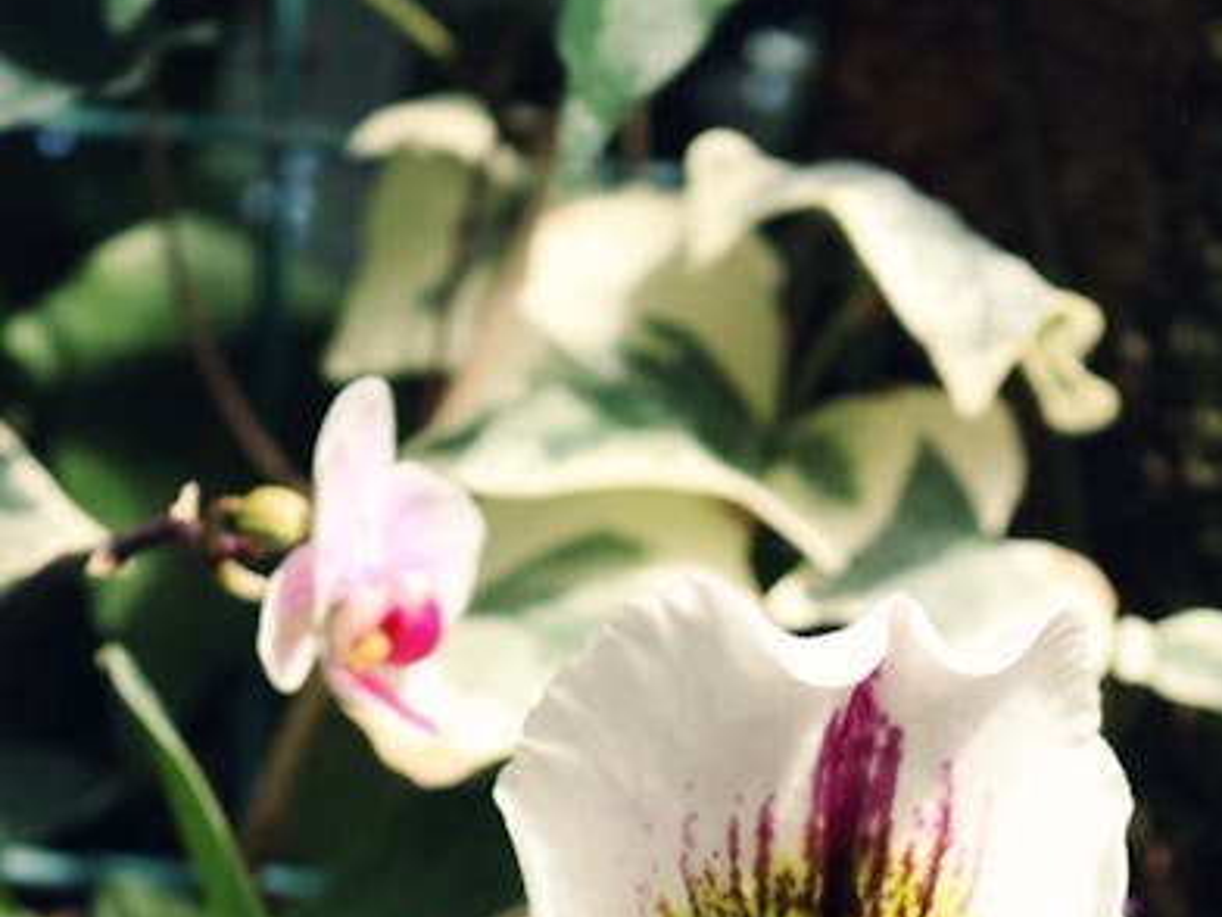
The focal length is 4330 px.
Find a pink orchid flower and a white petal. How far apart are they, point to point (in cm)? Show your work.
Pink orchid flower: pixel (381, 597), depth ≈ 49.9 cm
White petal: pixel (768, 800), depth ≈ 42.6 cm
Difference in the image plane ≈ 5.3 cm
Depth difference = 49.9 - 42.6 = 7.3 cm
Straight-line distance = √(difference in the image plane² + depth difference²) = √(5.3² + 7.3²) = 9.0 cm
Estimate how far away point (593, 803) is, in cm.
42.3
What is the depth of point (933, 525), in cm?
57.9
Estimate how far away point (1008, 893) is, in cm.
43.6
